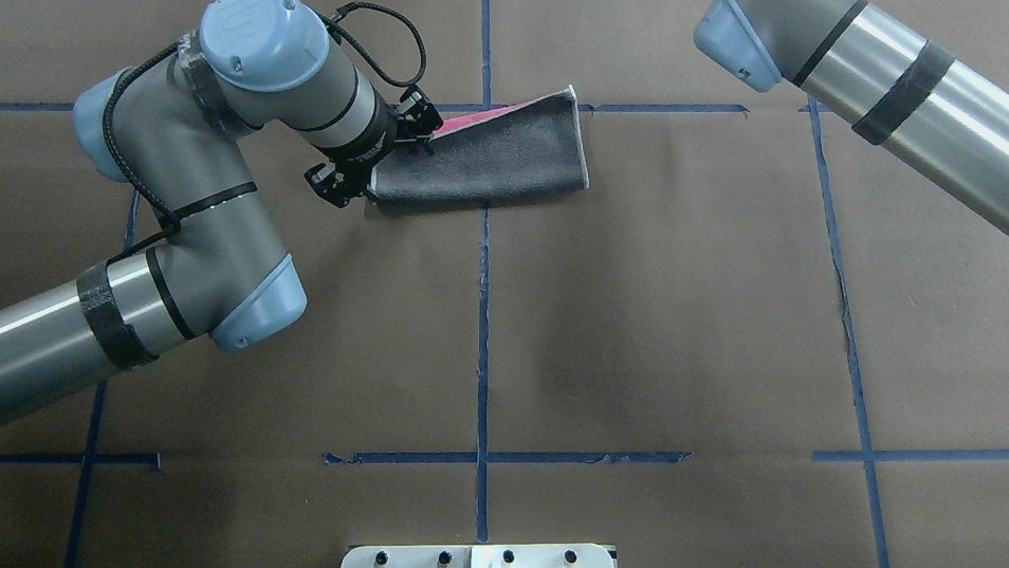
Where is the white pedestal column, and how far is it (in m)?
(474, 560), 0.688 m
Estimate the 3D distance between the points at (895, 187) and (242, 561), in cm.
80.9
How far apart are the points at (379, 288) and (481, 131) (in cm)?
22.0
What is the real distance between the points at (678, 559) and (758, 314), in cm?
26.6
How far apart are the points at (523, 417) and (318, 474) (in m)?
0.215
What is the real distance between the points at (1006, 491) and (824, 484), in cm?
18.5
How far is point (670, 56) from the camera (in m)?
0.927
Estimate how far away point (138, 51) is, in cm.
92.2
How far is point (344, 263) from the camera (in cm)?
82.6
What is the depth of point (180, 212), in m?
0.533
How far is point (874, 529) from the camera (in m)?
0.734
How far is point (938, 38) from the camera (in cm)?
93.7
